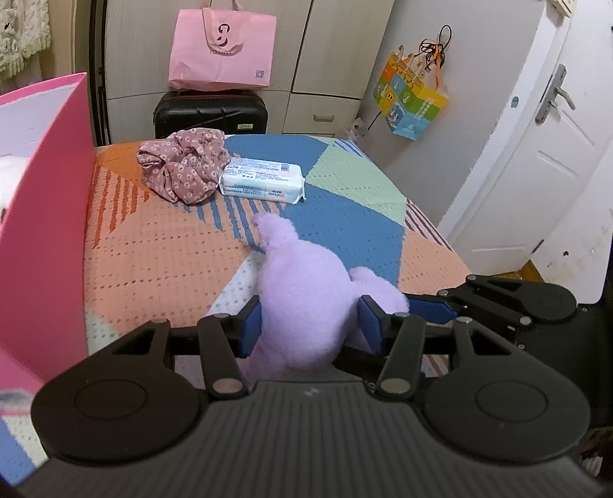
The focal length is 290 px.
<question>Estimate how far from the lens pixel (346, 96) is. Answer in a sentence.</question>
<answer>Looking through the camera, pixel (346, 96) is about 1.112 meters away.</answer>
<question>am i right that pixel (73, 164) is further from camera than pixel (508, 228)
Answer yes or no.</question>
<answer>No.</answer>
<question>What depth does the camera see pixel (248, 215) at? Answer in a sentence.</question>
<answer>From the lens, pixel (248, 215) is about 0.257 meters away.</answer>
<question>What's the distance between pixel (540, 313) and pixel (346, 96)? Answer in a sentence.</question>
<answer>The vector from pixel (540, 313) to pixel (346, 96) has a length of 1.182 meters.</answer>
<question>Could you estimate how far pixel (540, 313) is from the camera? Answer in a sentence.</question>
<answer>Looking through the camera, pixel (540, 313) is about 0.121 meters away.</answer>
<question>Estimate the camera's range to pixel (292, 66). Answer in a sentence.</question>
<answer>Relative to the camera, pixel (292, 66) sits at a depth of 0.927 meters.</answer>
